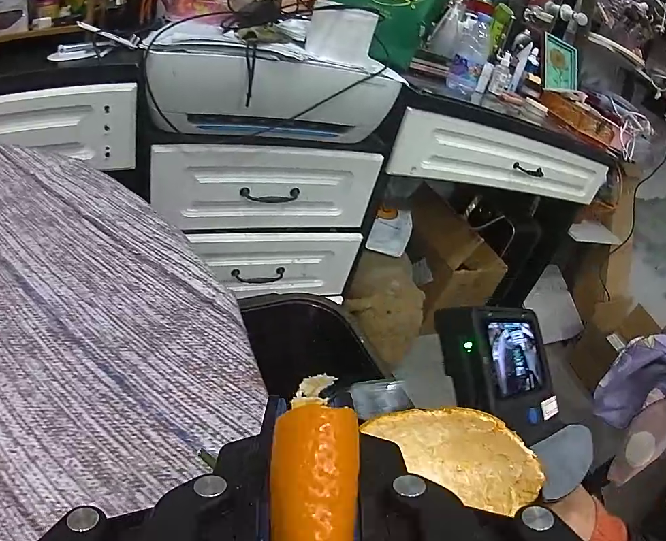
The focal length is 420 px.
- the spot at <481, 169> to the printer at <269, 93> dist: 21.0 inches
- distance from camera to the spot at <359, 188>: 32.1 inches
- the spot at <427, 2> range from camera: 26.1 inches
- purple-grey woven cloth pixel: <3, 321>
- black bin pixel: <310, 335>
